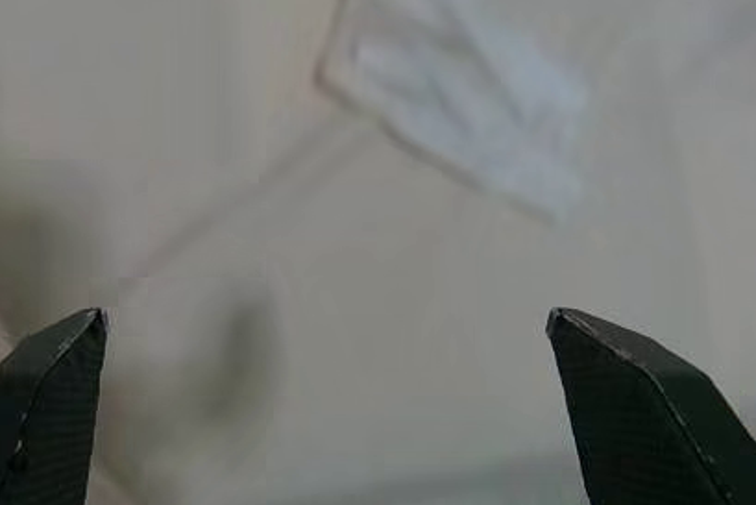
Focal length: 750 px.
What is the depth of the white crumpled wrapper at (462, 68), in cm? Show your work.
Real span ≈ 6.3 cm
Edges: (402, 144), (500, 21)
Span in pixels = √((500 − 402)² + (144 − 21)²) = 157 px
Depth = focal length × real span ÷ span in pixels = 750 × 6.3 ÷ 157 = 30.1 cm
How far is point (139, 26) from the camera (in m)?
0.283
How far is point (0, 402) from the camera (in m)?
0.082
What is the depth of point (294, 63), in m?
0.282
